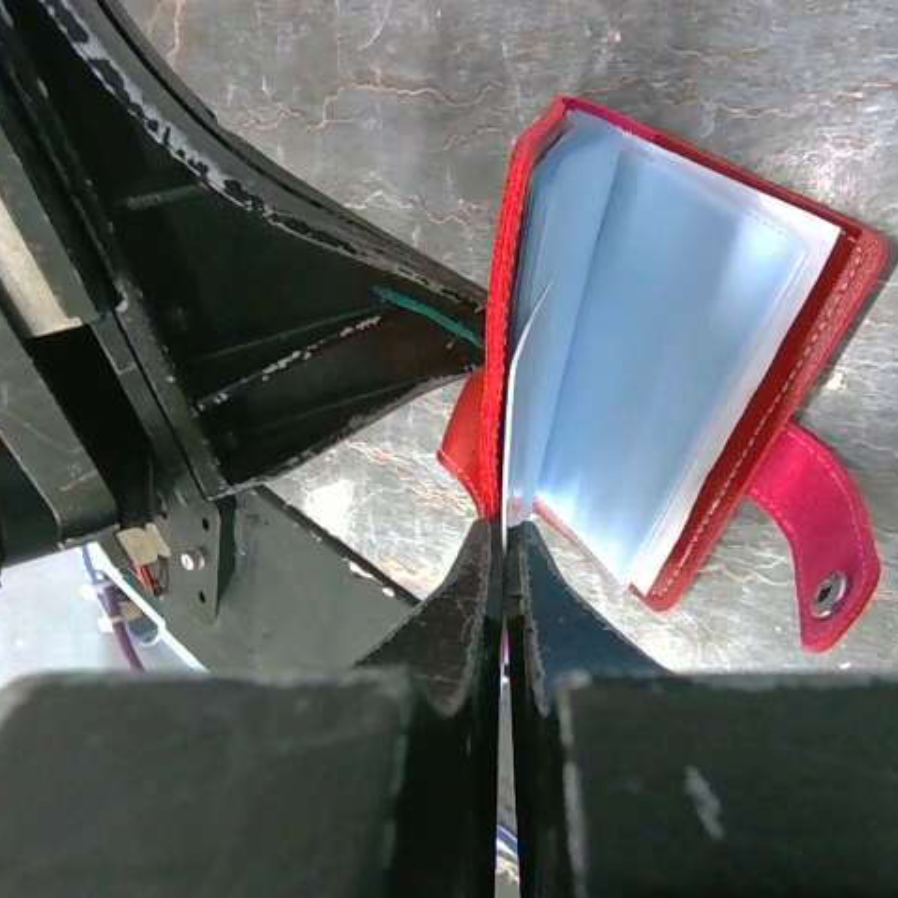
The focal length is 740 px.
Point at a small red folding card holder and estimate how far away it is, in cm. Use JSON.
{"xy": [673, 295], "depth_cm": 16.3}
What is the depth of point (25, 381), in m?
0.113
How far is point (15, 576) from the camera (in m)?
0.522
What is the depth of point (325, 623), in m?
0.298
